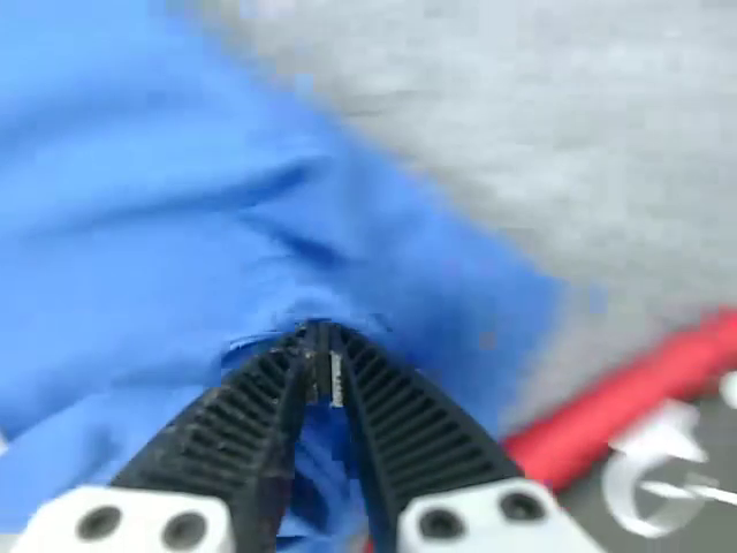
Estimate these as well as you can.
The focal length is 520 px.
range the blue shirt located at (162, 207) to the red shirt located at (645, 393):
141 mm.
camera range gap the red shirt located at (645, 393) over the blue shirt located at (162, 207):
23 mm.
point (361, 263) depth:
136 mm.
